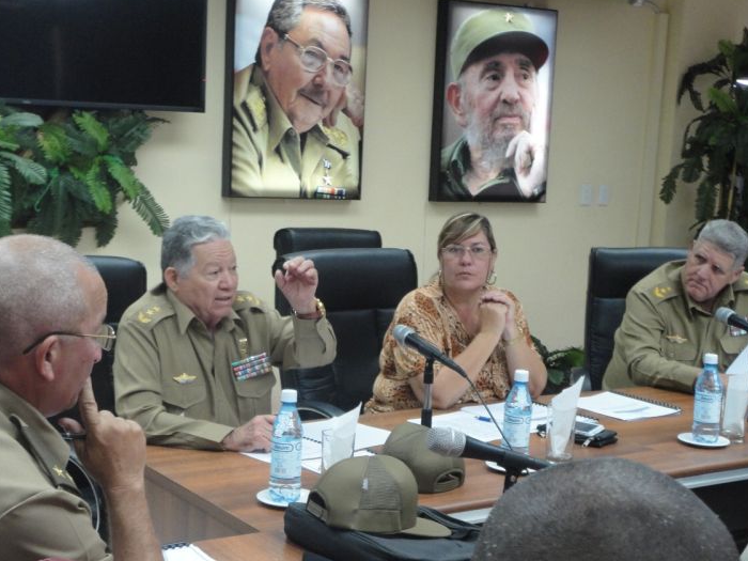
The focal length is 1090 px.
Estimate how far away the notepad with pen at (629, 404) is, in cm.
328.7
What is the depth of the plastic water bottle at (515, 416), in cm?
266.0
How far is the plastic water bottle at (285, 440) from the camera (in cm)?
221.1
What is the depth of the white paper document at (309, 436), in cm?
267.6
